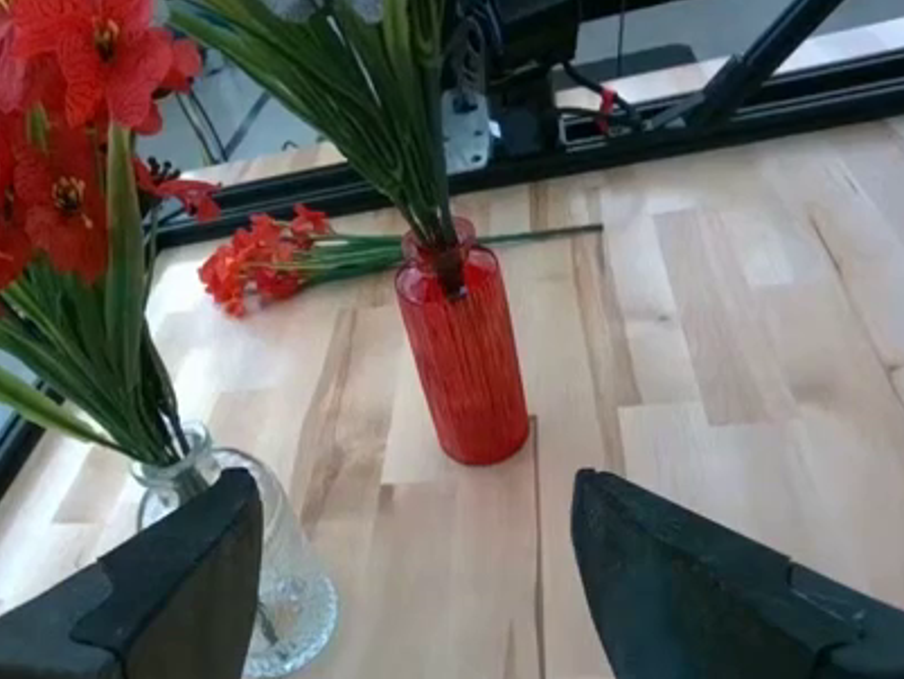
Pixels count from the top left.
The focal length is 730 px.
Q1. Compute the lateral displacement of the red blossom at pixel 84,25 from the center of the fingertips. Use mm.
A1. Left by 62 millimetres

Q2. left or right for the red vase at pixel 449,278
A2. Right

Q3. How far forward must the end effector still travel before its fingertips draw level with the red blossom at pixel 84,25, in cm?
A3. 5.8 centimetres

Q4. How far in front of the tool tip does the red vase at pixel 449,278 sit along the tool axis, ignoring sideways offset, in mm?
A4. 238 millimetres

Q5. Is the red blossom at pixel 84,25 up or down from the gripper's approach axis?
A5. Up

